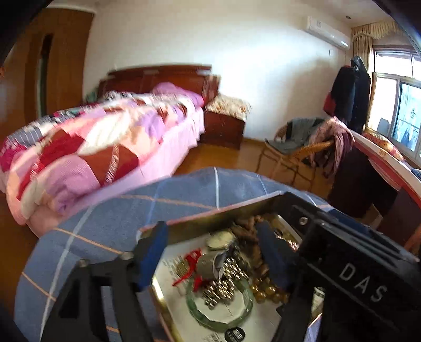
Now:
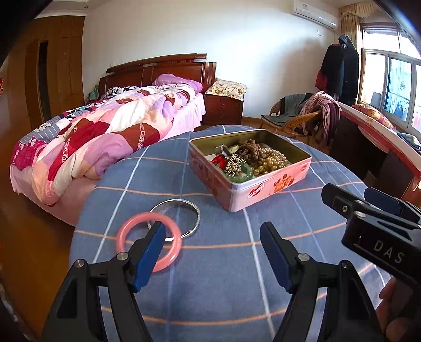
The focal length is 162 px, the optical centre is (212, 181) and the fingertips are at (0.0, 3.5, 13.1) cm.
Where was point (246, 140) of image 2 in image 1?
[246, 219]
